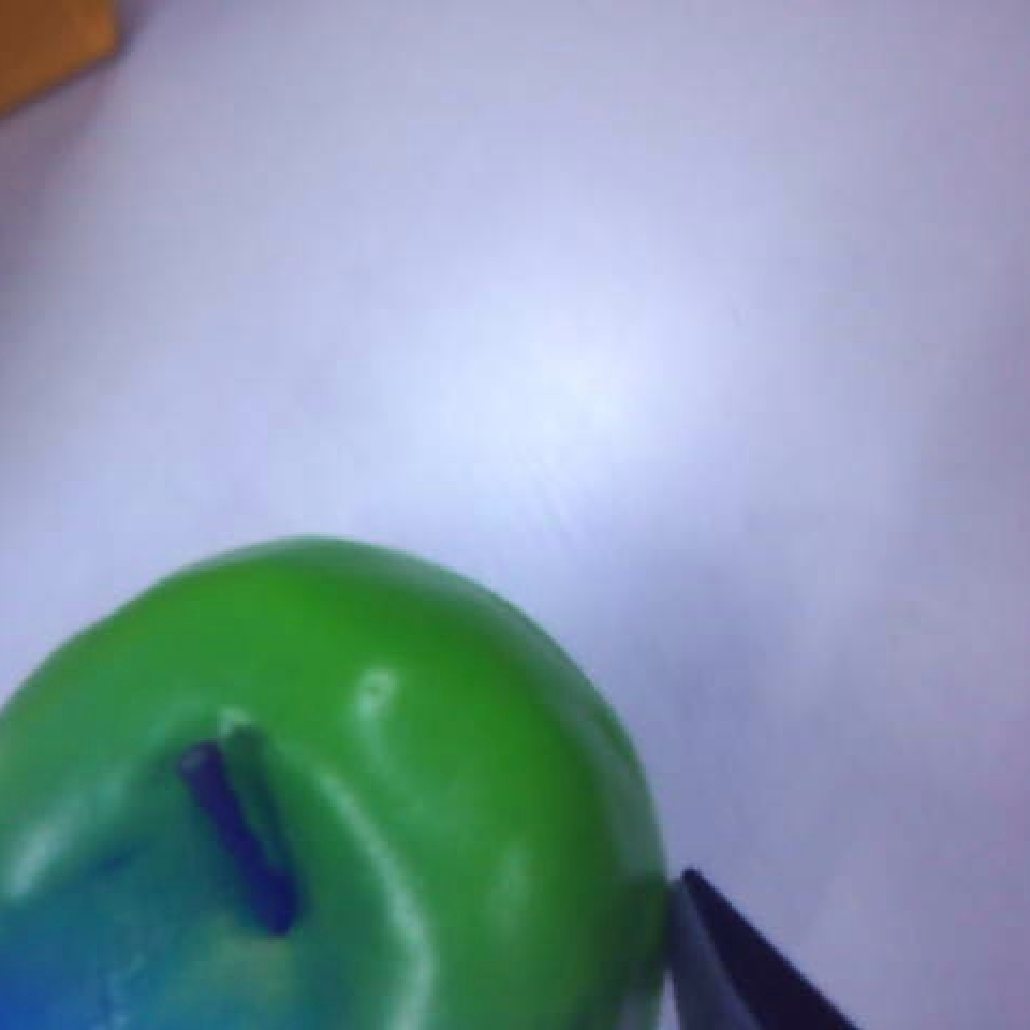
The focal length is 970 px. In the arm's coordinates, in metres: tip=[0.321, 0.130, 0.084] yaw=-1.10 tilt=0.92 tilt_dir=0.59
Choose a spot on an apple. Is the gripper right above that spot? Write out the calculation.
Apple: pixel (297, 797)
Spot straight below the gripper: (292, 891)
Error right in the image ≈ 0.004 m
Error up in the image ≈ 0.008 m
Image right, in the arm's axes = (cos(yaw), sin(yaw)) = (cos(-1.10), sin(-1.10)) = (0.454, -0.891)
Image up, in the arm's axes = (-sin(yaw), cos(yaw)) = (0.891, 0.454)
Move = error right × image right + error up × image up = 0.004 × (0.454, -0.891) + 0.008 × (0.891, 0.454) = (0.009, 0.000) m
New position = tip + move = (0.321, 0.130) + (0.009, 0.000) = (0.330, 0.130) m
Length of the move = √(0.009² + 0.000²) = 0.009 m
Lined up (within 0.02 m)? 0.009 < 0.02, so yes
